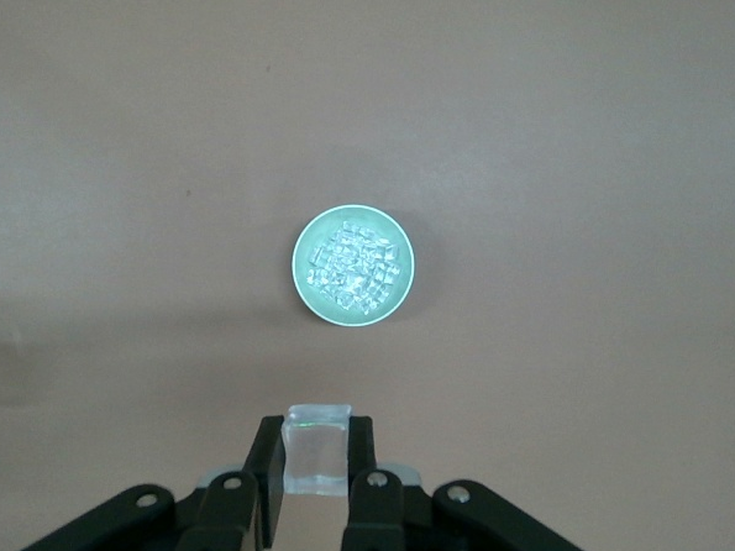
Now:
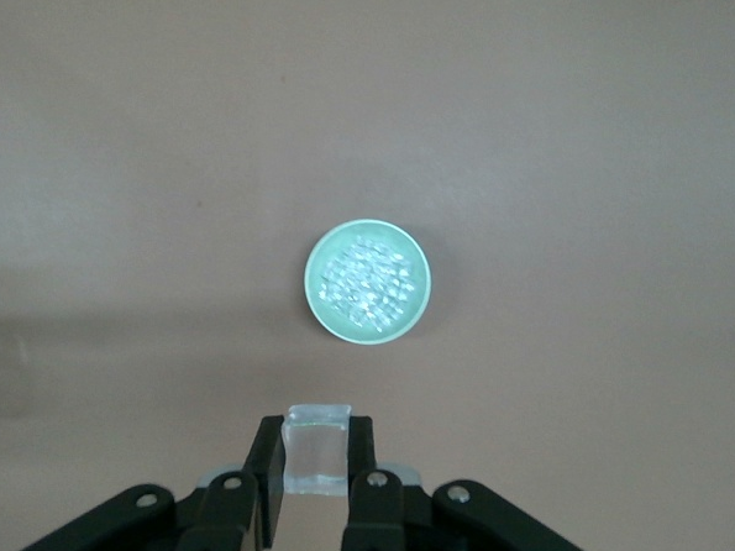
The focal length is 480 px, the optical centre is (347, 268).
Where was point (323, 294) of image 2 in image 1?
[310, 279]
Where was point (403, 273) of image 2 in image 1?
[388, 257]
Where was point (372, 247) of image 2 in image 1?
[358, 232]
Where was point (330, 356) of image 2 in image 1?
[319, 340]
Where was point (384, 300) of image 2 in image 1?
[370, 284]
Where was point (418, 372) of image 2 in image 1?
[405, 354]
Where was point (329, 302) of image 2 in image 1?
[316, 286]
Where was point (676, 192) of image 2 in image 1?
[656, 172]
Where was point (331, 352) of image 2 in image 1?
[320, 336]
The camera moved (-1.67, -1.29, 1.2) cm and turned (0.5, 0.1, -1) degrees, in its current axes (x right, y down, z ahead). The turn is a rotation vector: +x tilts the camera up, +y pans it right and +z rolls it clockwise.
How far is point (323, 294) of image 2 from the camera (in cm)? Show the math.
Match in image 1: (310, 279)
Lens distortion: small
With the camera's turn undone = (310, 279) rotated by (-0.5, -0.1, 1) degrees = (309, 283)
Parallax in x = 309 − 323 = -14 px
Pixels from centre = 309 − 347 = -38 px
Depth = (focal length × move right − pixels from centre × move ahead) / parallax = (480 × (-1.67) − (-38) × 1.2) / (-14) = (-801.6 − (-45.6)) / (-14) = -756 / (-14) = 54.0 cm
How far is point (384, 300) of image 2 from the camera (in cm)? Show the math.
Match in image 1: (370, 284)
Lens distortion: small
With the camera's turn undone = (370, 284) rotated by (-0.5, -0.1, 1) degrees = (369, 289)
Parallax in x = 369 − 384 = -15 px
Pixels from centre = 369 − 347 = 22 px
Depth = (focal length × move right − pixels from centre × move ahead) / parallax = (480 × (-1.67) − 22 × 1.2) / (-15) = (-801.6 − 26.4) / (-15) = -828 / (-15) = 55.2 cm
